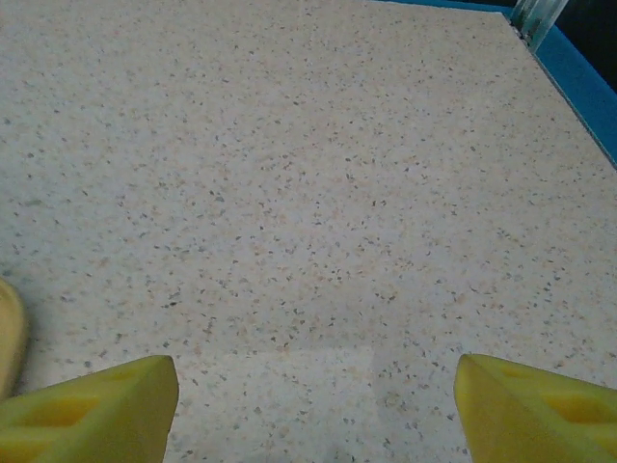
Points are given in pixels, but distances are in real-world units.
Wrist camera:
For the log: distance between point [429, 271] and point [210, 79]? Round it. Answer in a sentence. The actual distance between point [429, 271] and point [210, 79] is close to 21 centimeters.
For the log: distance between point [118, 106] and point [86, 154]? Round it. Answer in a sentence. The actual distance between point [118, 106] and point [86, 154] is close to 5 centimeters.
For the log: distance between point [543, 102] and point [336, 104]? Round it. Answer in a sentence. The actual distance between point [543, 102] and point [336, 104] is close to 19 centimeters.
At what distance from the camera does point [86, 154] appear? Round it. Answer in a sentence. In this image, the depth of point [86, 154] is roughly 23 centimeters.
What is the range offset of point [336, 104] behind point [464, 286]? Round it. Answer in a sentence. With point [464, 286] set to zero depth, point [336, 104] sits at 8 centimeters.
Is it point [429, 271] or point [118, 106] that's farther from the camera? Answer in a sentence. Between point [429, 271] and point [118, 106], the more distant from the lens is point [118, 106].
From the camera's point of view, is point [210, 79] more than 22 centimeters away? yes
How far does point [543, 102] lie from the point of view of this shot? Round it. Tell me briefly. Point [543, 102] has a depth from the camera of 33 centimeters.
